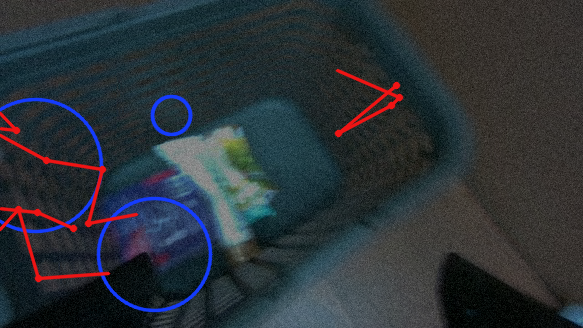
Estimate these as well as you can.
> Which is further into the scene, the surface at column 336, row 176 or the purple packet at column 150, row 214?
The surface at column 336, row 176 is the more distant one.
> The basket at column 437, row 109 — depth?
It's 316 millimetres away.
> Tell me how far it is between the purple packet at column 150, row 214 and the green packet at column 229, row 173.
It comes to 123 millimetres.
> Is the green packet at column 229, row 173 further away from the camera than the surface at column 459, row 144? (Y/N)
Y
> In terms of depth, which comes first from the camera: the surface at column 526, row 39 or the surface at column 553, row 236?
The surface at column 526, row 39 is the nearer one.
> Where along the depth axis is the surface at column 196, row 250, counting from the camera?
I'd say 398 millimetres.
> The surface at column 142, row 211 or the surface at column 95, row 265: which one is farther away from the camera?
The surface at column 142, row 211 is the farther one.
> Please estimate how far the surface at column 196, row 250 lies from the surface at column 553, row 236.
Approximately 637 millimetres.
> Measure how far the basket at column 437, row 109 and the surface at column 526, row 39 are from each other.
Straight line: 271 millimetres.
